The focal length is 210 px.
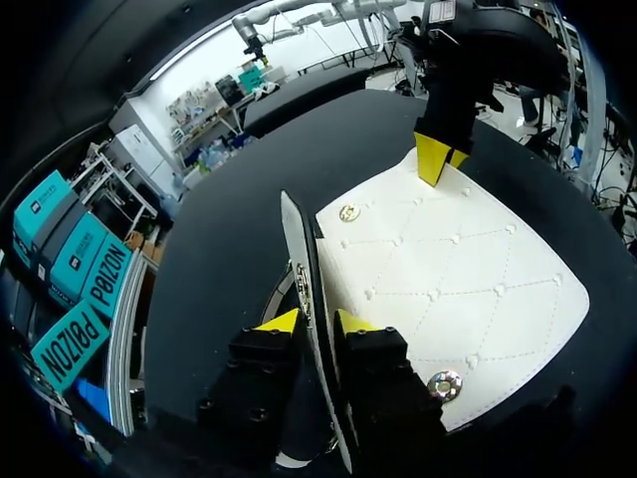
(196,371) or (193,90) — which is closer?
(196,371)

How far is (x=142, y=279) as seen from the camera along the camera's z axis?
2.060ft

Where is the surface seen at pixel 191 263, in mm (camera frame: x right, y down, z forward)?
(-223, 46, 321)

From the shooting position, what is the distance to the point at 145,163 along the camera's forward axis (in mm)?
2767

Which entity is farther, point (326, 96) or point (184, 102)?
point (184, 102)

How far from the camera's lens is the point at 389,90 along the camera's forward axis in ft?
5.61

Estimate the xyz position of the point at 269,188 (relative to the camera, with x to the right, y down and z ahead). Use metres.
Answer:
(-0.084, -0.083, 0.349)

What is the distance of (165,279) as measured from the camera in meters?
0.34

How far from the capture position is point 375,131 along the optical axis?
324 mm

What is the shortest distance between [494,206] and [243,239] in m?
0.29

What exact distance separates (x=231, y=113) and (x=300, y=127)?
14.175 feet

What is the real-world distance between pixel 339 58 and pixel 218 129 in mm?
3161

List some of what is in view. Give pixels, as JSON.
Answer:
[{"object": "bag", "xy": [448, 270]}]

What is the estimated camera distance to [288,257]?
0.757 feet

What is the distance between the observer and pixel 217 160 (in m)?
3.26

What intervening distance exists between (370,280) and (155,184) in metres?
4.15

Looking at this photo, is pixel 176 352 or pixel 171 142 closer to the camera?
pixel 176 352

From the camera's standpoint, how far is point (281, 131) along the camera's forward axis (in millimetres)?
539
